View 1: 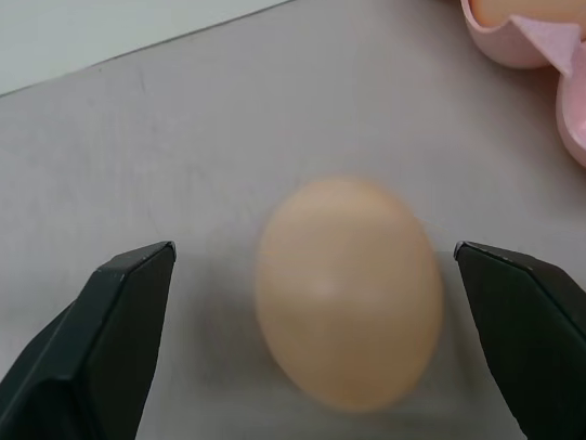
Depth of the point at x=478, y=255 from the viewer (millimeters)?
Roughly 95 mm.
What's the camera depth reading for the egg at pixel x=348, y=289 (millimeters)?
Roughly 82 mm.
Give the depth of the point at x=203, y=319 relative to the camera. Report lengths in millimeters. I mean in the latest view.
Roughly 108 mm.
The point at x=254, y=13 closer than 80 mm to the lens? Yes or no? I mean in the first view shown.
No.
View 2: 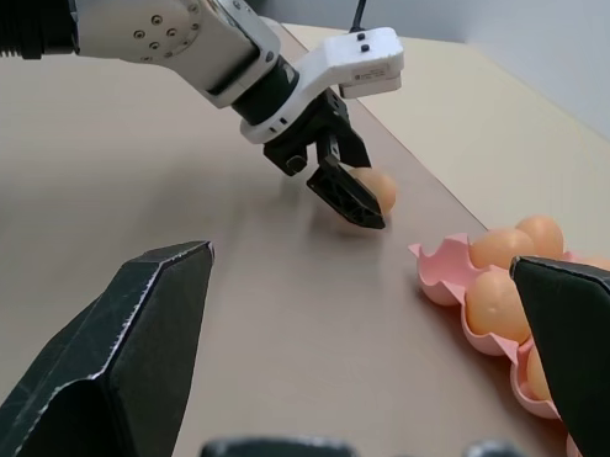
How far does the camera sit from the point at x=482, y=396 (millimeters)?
Roughly 277 mm.
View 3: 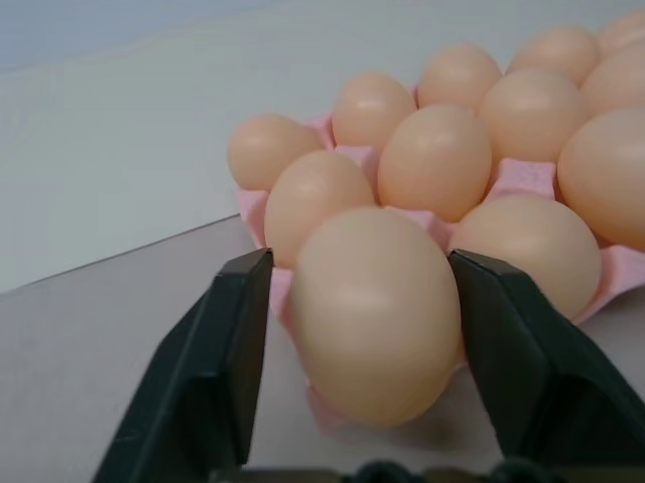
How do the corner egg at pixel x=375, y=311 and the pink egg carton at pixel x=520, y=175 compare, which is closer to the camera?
The corner egg.
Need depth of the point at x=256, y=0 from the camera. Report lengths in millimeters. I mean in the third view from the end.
Roughly 163 mm.
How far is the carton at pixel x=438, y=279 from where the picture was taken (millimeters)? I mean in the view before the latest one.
Roughly 327 mm.
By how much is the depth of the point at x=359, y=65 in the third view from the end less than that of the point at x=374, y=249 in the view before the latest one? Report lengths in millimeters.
214 mm.
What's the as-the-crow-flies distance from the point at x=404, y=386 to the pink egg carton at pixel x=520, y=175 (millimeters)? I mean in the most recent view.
Roughly 87 mm.
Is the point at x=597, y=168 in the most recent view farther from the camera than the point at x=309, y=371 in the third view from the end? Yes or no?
Yes.
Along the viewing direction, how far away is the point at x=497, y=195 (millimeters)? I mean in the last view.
Roughly 131 mm.
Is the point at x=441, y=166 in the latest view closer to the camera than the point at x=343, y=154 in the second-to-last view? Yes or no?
Yes.
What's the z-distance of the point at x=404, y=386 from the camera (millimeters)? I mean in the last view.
Roughly 82 mm.
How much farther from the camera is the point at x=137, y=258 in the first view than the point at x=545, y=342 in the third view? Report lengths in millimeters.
20 mm.
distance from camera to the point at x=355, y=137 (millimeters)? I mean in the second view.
Roughly 356 mm.
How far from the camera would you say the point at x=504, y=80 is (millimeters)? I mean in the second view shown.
Roughly 798 mm.
